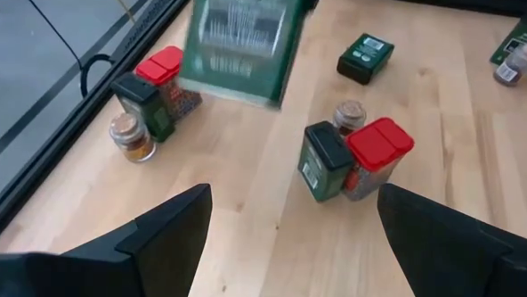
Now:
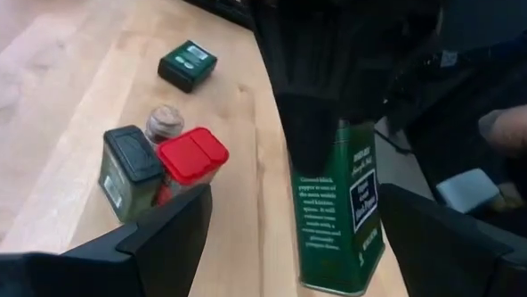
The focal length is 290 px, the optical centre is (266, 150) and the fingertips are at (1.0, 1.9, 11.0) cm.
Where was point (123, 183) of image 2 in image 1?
[320, 169]
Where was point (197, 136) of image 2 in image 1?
[381, 126]
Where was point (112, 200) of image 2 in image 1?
[309, 182]
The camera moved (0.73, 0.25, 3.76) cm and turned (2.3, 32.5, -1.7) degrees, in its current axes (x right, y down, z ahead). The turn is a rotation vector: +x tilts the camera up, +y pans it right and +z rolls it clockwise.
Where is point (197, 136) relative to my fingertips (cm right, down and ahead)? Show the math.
Same point in image 1: (381, 126)
Lens distortion: small
Without the rotation = (381, 126) rotated by (-2.3, -32.5, 1.7) degrees = (211, 140)
Disparity in x = 211 - 197 = 14 px
Pixels from centre = 211 - 266 = -55 px
Depth = (focal length · move right - pixels from centre · move ahead) / disparity = (290 · 0.73 - (-55) · 3.76) / 14 = (211.7 - (-206.8)) / 14 = 418.5 / 14 = 29.9 cm
Right of the camera = (x - centre x) · depth / focal length = (197 - 266) · 29.9 / 290 = -7.1 cm
Down from the camera = (y - centre y) · depth / focal length = (136 - 150) · 29.9 / 290 = -1.4 cm
Offset = (right, down, depth) - fingertips = (-7.1, -1.4, 29.9) - (1.0, 1.9, 11.0) = (-8.1, -3.3, 18.9) cm
Between the fingers? no
